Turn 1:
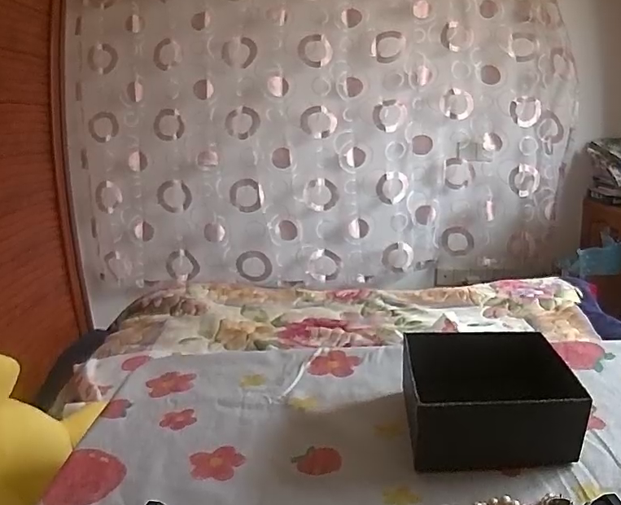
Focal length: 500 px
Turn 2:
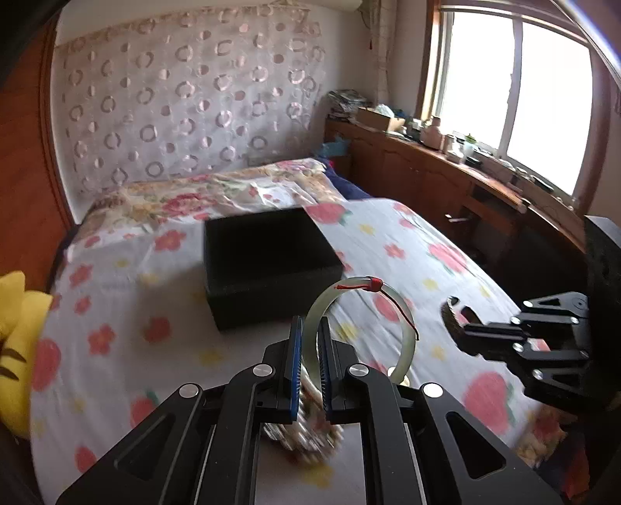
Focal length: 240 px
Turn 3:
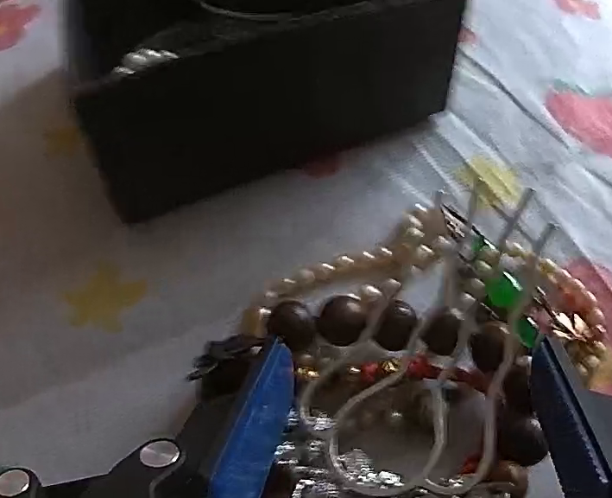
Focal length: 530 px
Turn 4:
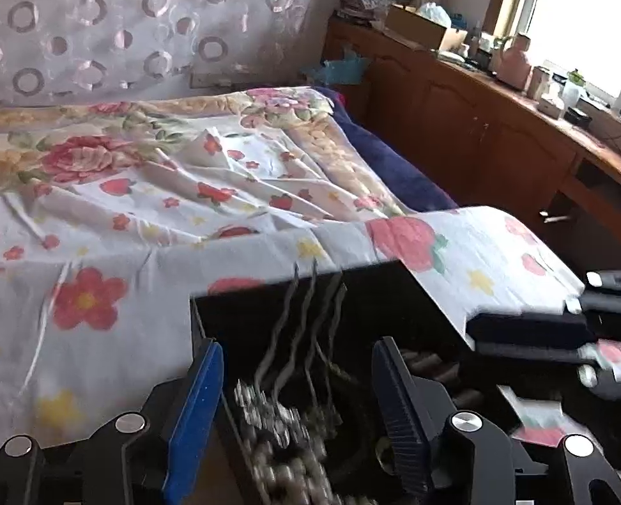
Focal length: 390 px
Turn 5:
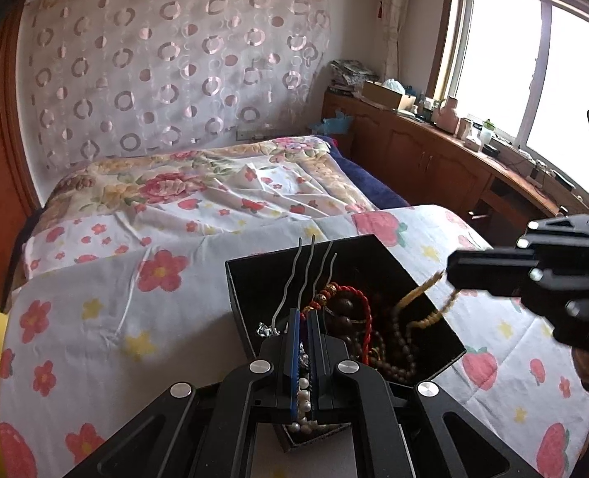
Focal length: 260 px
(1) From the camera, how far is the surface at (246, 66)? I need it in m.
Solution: Around 1.52 m
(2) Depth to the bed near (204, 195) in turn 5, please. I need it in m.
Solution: Around 0.83 m
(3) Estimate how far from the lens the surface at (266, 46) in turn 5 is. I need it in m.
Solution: Around 1.46 m
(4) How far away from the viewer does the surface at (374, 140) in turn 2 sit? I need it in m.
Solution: Around 1.57 m
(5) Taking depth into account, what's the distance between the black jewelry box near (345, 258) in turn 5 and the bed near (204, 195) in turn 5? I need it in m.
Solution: Around 0.74 m
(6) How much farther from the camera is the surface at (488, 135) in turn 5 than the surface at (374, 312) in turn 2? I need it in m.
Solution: 0.88 m
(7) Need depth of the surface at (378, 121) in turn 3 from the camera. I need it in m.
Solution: Around 0.18 m
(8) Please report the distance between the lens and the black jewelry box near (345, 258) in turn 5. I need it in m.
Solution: Around 0.20 m
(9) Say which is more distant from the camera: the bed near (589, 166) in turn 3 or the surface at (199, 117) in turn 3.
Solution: The bed near (589, 166) in turn 3
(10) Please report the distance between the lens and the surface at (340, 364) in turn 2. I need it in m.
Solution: Around 0.09 m
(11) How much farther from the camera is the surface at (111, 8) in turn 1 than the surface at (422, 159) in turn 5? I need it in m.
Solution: 0.67 m
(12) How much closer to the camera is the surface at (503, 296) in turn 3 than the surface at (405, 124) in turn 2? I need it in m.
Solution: 1.42 m
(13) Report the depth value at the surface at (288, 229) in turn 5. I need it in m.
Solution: Around 0.30 m
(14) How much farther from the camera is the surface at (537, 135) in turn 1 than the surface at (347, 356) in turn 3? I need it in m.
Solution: 1.98 m
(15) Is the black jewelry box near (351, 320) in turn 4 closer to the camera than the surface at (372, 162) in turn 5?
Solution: Yes
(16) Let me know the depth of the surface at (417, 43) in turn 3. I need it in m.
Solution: Around 0.16 m
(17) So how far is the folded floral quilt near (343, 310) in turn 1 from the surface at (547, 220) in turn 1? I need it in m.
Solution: Around 1.31 m
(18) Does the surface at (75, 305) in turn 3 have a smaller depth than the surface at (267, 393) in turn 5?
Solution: No
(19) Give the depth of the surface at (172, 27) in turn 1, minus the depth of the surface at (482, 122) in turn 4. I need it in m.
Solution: 0.68 m
